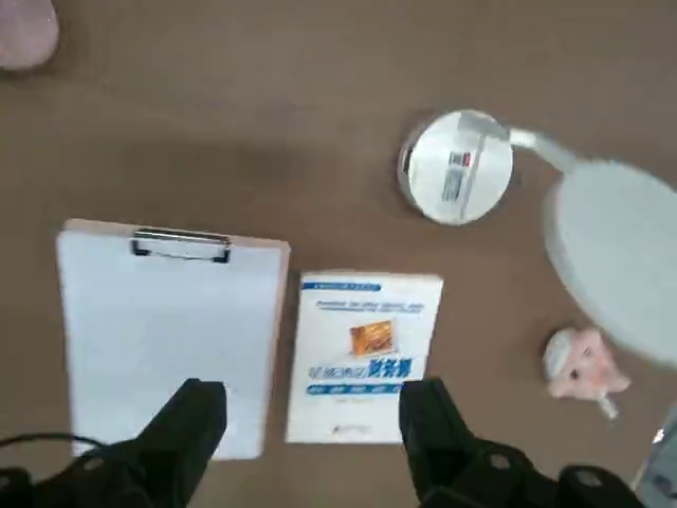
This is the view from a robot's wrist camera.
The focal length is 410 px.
Depth comparison between pixel (370, 280) and pixel (621, 407): which is farther? Answer: Pixel (621, 407)
Find which of pixel (495, 330) and pixel (636, 418) lies farther from the camera. Answer: Pixel (636, 418)
In this picture, how far from the camera is pixel (74, 367)? Roughly is fine. Write numbers in words. Answer: Forty-five centimetres
Next, the distance between pixel (370, 280) and pixel (479, 328). Roughly is fine. Write numbers in words. Answer: Eighteen centimetres
Give the depth of pixel (311, 349) relative to the camera. Roughly is fine. Write numbers in words. Answer: Forty-nine centimetres
